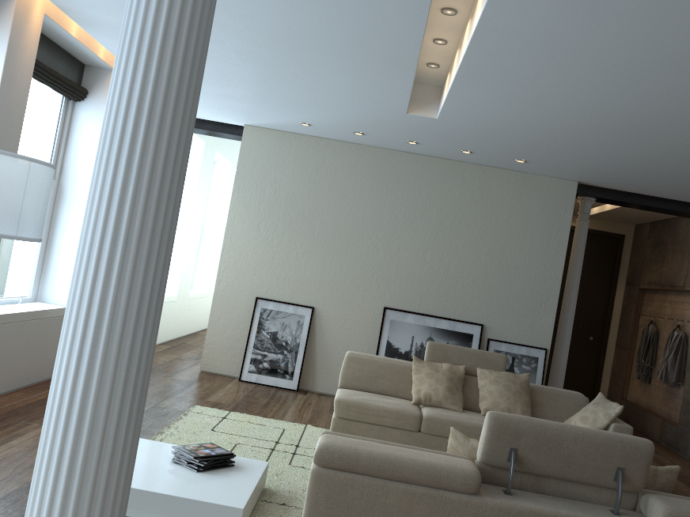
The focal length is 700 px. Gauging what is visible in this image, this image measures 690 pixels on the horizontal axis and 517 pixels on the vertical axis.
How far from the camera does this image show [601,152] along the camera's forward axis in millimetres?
6601

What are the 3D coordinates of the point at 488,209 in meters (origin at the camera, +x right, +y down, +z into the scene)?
(1.70, -0.59, 8.28)

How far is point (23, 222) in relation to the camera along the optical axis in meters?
3.11

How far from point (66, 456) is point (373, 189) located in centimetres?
723

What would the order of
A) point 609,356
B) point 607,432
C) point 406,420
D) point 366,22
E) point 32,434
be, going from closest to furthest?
point 607,432
point 366,22
point 32,434
point 406,420
point 609,356

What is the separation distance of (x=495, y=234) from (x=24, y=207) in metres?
6.07

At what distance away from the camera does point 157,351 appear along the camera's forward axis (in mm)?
9281

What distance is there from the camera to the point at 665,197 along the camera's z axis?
27.2 feet

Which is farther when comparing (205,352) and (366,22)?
(205,352)

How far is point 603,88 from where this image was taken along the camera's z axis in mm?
4731

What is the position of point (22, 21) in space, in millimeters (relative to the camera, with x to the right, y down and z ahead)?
(-2316, -1703, 5048)

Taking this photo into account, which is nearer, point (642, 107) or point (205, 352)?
point (642, 107)

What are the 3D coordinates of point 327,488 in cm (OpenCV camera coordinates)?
(-8, 103, 313)

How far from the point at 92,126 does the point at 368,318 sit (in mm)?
3681

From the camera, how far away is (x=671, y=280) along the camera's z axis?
30.9 feet

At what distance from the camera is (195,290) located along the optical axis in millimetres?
12328

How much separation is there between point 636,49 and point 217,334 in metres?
5.82

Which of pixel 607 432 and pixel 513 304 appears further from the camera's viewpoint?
pixel 513 304

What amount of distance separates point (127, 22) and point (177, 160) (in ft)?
0.87

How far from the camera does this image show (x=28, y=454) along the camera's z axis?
14.5 feet

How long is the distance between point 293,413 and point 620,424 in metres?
3.02

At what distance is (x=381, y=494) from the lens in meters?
3.12

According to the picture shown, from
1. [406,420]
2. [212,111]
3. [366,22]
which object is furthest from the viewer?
[212,111]
